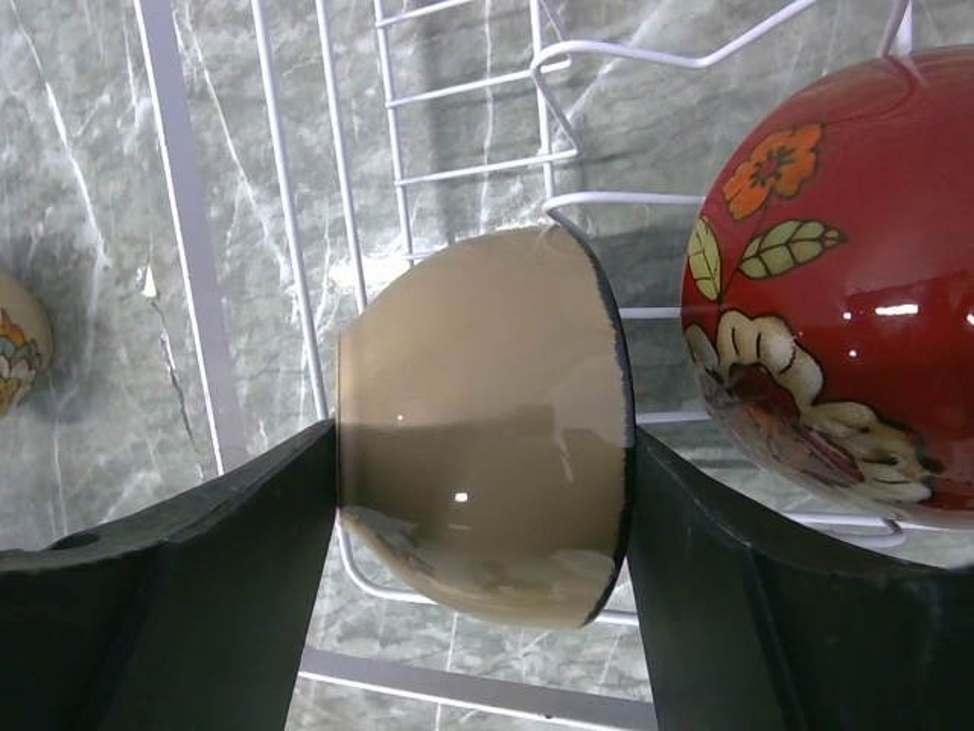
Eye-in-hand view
The tan bowl at pixel (474, 381) is approximately 7 cm in width.
In the real world, the longest dimension of the tan bowl at pixel (474, 381) is about 9 cm.
The distance between the camera and the red floral bowl at pixel (831, 274) comes out to 11 cm.
From the lens, the tan bowl at pixel (474, 381) is about 13 cm away.
